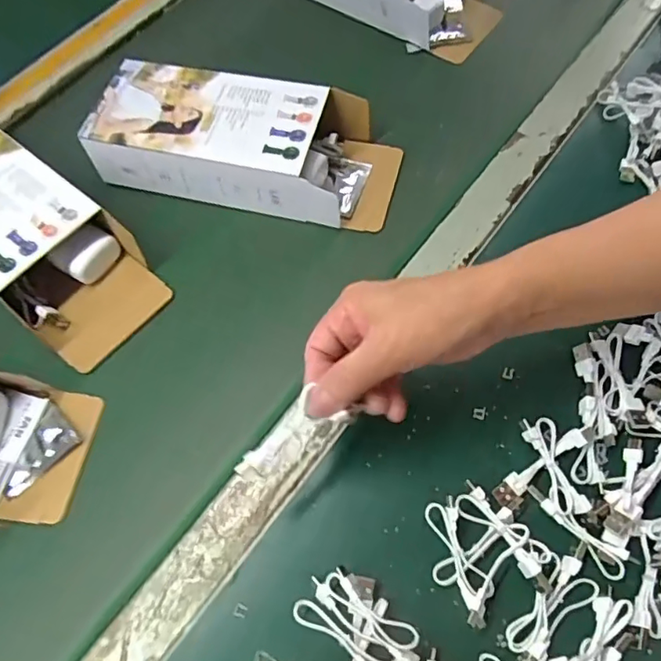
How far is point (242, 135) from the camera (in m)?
0.44
